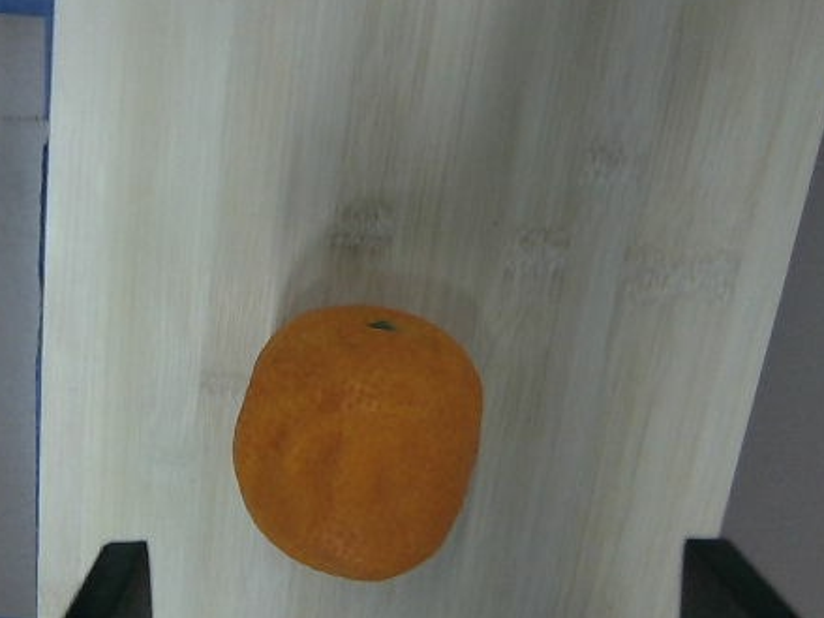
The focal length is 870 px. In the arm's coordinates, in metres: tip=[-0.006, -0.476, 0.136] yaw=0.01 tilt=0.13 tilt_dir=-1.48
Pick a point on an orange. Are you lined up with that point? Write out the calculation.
Orange: pixel (355, 451)
Going straight down, the gripper lands at: (386, 401)
Gap right in the picture ≈ -0.008 m
Gap up in the picture ≈ -0.012 m
Picture right, in the arm's axes = (cos(yaw), sin(yaw)) = (cos(0.01), sin(0.01)) = (1.000, 0.010)
Picture up, in the arm's axes = (-sin(yaw), cos(yaw)) = (-0.010, 1.000)
Move = gap right × picture right + gap up × picture up = -0.008 × (1.000, 0.010) + (-0.012) × (-0.010, 1.000) = (-0.008, -0.012) m
New position = tip + move = (-0.006, -0.476) + (-0.008, -0.012) = (-0.014, -0.488) m
Length of the move = √((-0.008)² + (-0.012)²) = 0.014 m
Lined up (within 0.02 m)? 0.014 < 0.02, so yes
